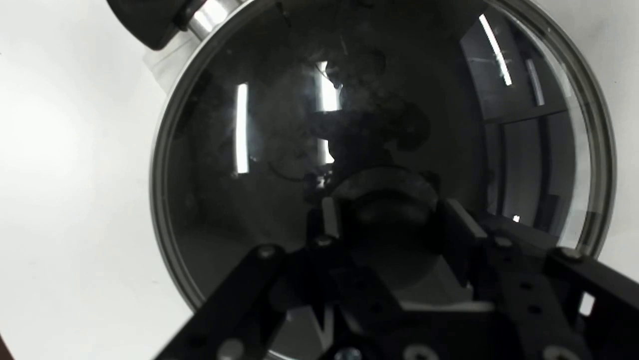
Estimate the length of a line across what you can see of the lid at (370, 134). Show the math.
Real size ≈ 24.5 cm
Edges: (152, 163), (604, 104)
Apparent size = √((604 - 152)² + (163 - 104)²) = 456 px
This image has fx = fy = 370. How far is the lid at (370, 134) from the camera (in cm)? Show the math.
Depth = focal length × real size / apparent size = 370 × 24.5 / 456 = 19.9 cm
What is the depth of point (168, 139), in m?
0.207
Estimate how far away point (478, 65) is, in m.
0.193
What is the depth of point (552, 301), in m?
0.092
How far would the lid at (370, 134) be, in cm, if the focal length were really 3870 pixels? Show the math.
Depth = focal length × real size / apparent size = 3870 × 24.5 / 456 = 207.9 cm
